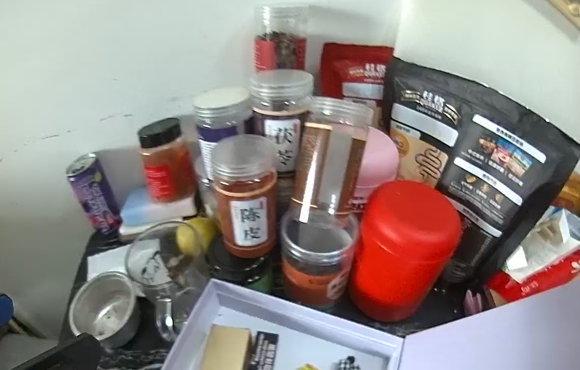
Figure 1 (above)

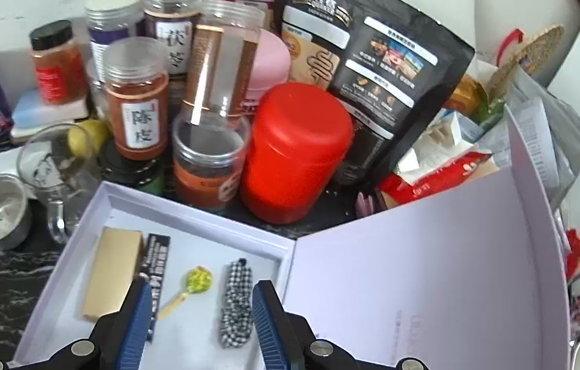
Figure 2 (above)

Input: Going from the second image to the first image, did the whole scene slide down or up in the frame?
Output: down
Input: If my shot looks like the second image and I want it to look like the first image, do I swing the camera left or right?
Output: left
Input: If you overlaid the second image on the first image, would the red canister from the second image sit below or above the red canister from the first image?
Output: above
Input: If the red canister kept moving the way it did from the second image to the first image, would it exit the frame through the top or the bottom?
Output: the bottom
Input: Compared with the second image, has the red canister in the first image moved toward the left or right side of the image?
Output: right
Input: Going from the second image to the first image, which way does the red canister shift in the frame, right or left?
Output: right
